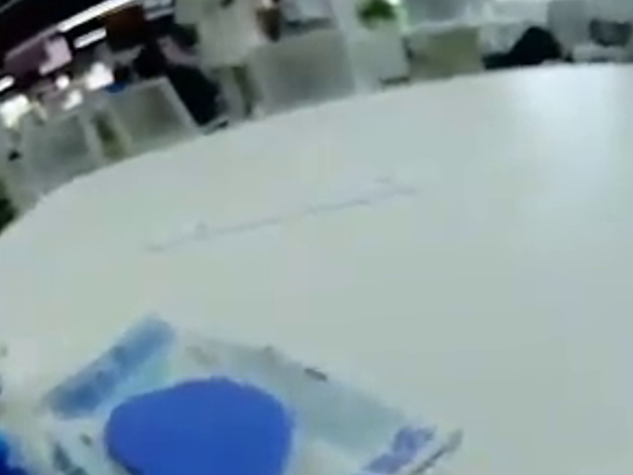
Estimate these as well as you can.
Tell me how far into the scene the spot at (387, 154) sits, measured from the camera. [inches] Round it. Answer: Approximately 22 inches.
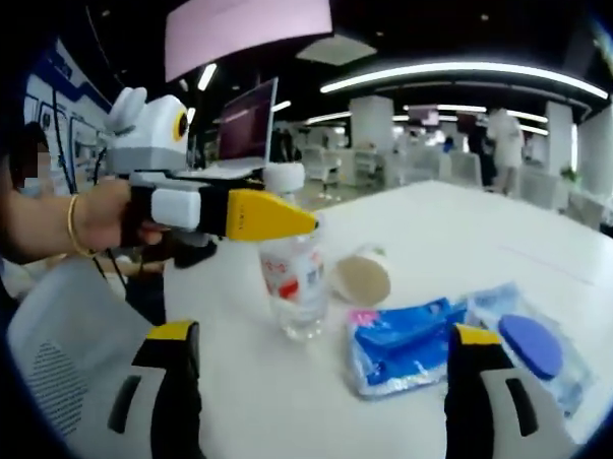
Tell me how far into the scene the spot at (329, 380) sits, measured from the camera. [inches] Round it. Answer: Approximately 6 inches.
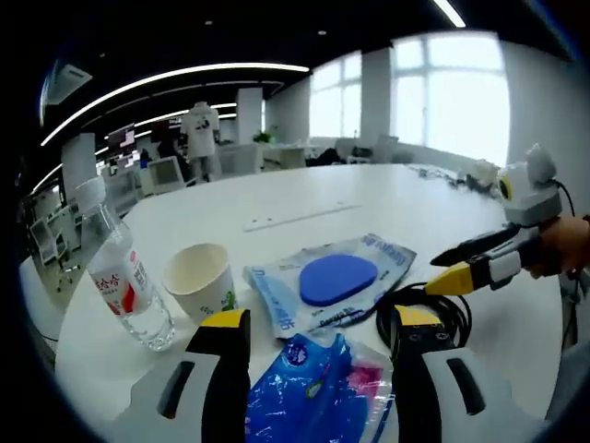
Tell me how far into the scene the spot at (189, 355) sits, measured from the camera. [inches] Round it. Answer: Approximately 2 inches.
